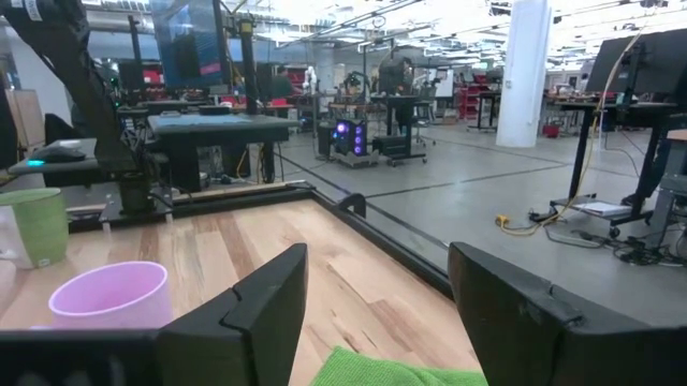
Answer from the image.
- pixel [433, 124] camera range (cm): 637.0
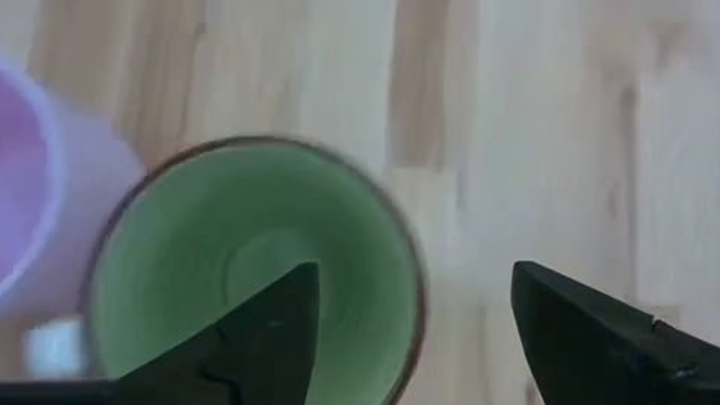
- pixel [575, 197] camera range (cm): 24.1
